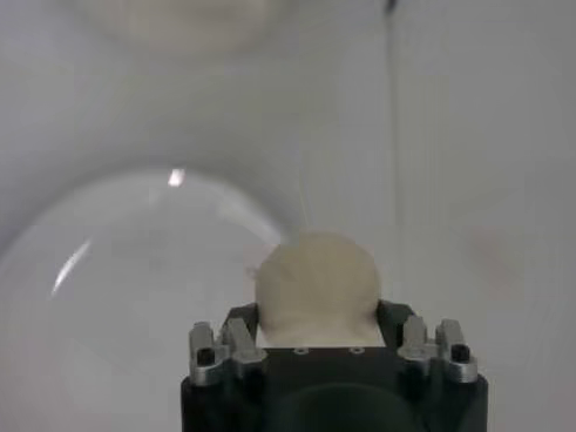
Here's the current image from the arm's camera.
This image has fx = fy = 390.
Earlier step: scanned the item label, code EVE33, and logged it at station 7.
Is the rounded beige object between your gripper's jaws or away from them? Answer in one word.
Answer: Between
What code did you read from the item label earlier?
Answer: EVE33
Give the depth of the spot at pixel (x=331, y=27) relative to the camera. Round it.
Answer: About 52 centimeters
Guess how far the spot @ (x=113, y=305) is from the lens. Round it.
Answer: About 39 centimeters
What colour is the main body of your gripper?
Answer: Black, with silver-grey metal parts
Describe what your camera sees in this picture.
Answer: A black gripper with metal fittings has a rounded beige object between its jaws, above a pale surface with a shiny, round, whitish or clear item on the left and another blurry pale shape at the top.
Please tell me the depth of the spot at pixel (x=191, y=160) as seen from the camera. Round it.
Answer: About 43 centimeters
